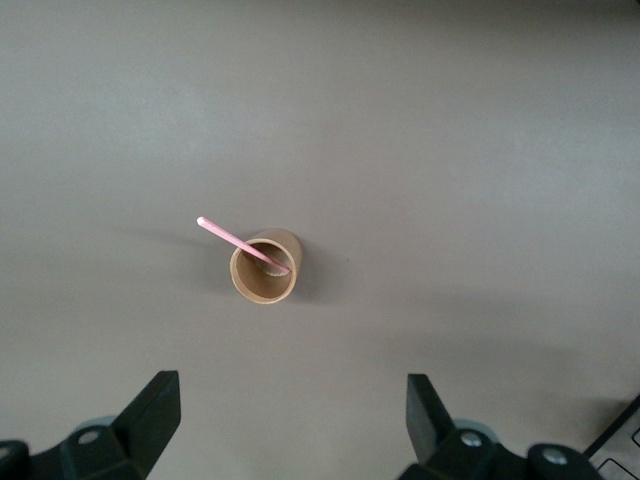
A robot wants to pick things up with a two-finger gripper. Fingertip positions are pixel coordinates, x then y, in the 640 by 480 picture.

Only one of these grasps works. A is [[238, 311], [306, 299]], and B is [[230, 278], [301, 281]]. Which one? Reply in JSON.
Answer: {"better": "B", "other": "slips"}

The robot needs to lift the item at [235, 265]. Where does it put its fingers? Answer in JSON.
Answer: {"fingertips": [[231, 285], [277, 233]]}

